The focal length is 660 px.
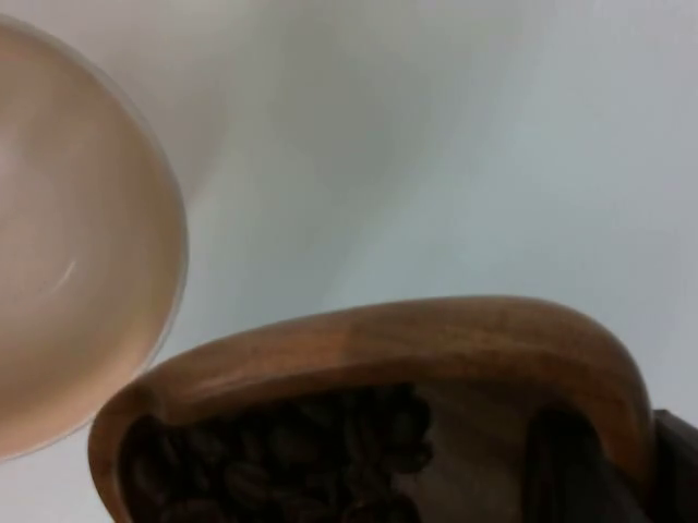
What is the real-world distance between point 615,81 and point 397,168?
141mm

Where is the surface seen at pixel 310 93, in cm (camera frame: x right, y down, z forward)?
(-1.9, -9.6, 34.1)

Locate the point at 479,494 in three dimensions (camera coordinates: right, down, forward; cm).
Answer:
(2.7, 4.3, 13.5)

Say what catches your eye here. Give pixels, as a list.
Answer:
- bowl (76, 250)
- cup (413, 344)

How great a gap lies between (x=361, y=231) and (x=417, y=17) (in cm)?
11.7

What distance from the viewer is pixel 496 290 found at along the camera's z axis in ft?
1.221

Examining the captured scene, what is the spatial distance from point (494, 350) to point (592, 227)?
30.4 cm

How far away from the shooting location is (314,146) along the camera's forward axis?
343 millimetres

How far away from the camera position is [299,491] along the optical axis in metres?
0.132

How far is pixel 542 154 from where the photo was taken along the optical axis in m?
0.375

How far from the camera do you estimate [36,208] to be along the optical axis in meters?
0.300

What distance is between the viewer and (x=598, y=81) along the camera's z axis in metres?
0.381

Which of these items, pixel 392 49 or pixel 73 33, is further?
pixel 392 49

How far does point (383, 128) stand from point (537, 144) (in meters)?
0.090

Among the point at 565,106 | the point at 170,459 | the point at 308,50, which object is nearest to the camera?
the point at 170,459

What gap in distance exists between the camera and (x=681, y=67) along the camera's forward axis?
395 millimetres

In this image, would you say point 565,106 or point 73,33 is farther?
point 565,106

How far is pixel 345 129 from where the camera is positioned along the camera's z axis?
1.135ft
